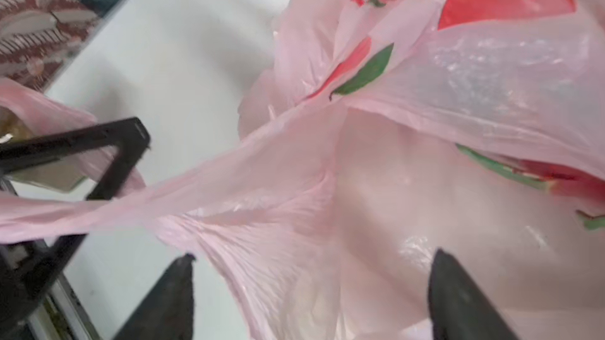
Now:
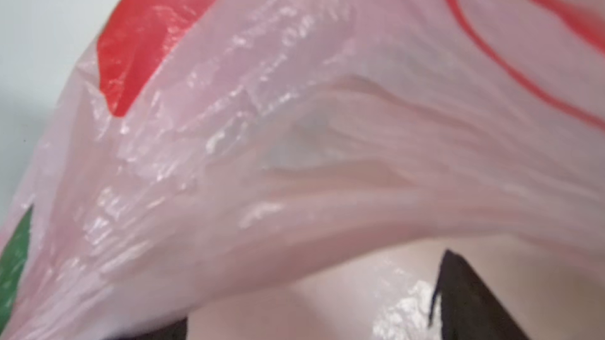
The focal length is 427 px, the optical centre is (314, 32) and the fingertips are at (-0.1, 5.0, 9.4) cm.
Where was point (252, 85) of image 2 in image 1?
[513, 63]
